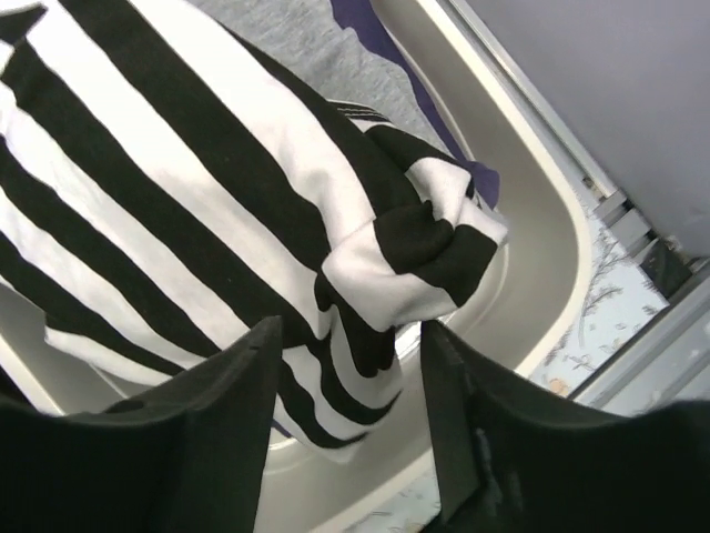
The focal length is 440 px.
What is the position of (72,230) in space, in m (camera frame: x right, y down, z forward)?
(-0.112, -0.016, 0.171)

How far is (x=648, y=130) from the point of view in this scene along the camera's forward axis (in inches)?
12.02

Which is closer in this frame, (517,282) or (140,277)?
(140,277)

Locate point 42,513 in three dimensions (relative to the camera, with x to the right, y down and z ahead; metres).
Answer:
(-0.030, 0.023, 0.042)

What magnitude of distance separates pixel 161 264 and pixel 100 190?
0.04 meters

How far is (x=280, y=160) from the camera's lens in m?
0.15

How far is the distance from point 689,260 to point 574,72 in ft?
0.56

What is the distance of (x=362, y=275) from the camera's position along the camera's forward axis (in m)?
0.12

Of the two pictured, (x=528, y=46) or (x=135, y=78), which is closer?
(x=135, y=78)

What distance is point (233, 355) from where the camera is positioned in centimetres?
10.6

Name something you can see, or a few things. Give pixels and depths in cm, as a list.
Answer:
- striped cloth (166, 190): 16.0 cm
- white bin (533, 222): 25.8 cm

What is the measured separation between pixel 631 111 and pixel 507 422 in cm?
32.5

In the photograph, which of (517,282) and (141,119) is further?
(517,282)

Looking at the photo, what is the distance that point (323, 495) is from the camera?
0.23 m

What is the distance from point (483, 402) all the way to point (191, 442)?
5.1 cm

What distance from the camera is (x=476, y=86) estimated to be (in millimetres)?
231

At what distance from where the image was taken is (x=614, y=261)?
0.31m

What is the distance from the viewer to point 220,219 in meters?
0.16
